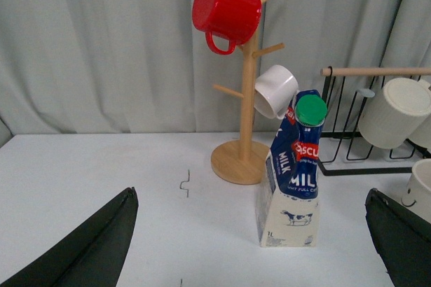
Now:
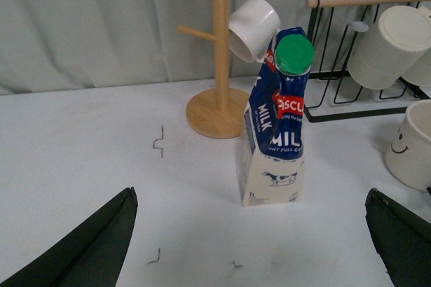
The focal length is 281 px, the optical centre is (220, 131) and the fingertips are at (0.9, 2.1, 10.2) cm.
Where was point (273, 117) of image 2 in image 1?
[292, 162]
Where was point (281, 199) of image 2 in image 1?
[297, 242]
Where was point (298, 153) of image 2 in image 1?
[314, 194]
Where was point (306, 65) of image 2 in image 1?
[321, 118]
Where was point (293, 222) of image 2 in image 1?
[308, 265]
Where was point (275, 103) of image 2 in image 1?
[294, 150]
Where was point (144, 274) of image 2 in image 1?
out of view
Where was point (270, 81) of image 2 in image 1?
[289, 132]
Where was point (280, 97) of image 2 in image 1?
[299, 143]
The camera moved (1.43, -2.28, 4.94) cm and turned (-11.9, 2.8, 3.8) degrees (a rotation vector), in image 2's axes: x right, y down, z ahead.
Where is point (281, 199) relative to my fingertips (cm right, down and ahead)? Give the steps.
In image 1: (297, 242)
Lens distortion: small
Without the rotation = (297, 242) rotated by (11.9, -2.8, -3.8) degrees = (283, 173)
Shift in y = 173 - 199 = -26 px
Pixels from centre = 173 - 131 = 42 px
Depth = (focal length * move down - pixels from centre * move ahead) / shift = (281 * (-2.28) - 42 * 4.94) / (-26) = (-640.68 - 207.48) / (-26) = -848.16 / (-26) = 32.6 cm
Right of the camera = (x - centre x) * depth / focal length = (281 - 220) * 32.6 / 281 = 7.1 cm
Down from the camera = (y - centre y) * depth / focal length = (199 - 131) * 32.6 / 281 = 7.9 cm
Offset = (right, down, depth) - fingertips = (7.1, 7.9, 32.6) - (0.9, 2.1, 10.2) = (6.2, 5.8, 22.4) cm
Between the fingers? no
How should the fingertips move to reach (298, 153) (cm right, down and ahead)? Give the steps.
In image 1: (314, 194)
Lens distortion: small
Without the rotation = (314, 194) rotated by (11.9, -2.8, -3.8) degrees = (299, 129)
Shift in y = 129 - 153 = -24 px
Pixels from centre = 129 - 131 = -2 px
Depth = (focal length * move down - pixels from centre * move ahead) / shift = (281 * (-2.28) - (-2) * 4.94) / (-24) = (-640.68 - (-9.88)) / (-24) = -630.8 / (-24) = 26.3 cm
Right of the camera = (x - centre x) * depth / focal length = (298 - 220) * 26.3 / 281 = 7.3 cm
Down from the camera = (y - centre y) * depth / focal length = (153 - 131) * 26.3 / 281 = 2.1 cm
Offset = (right, down, depth) - fingertips = (7.3, 2.1, 26.3) - (0.9, 2.1, 10.2) = (6.4, 0.0, 16.1) cm
Between the fingers? no
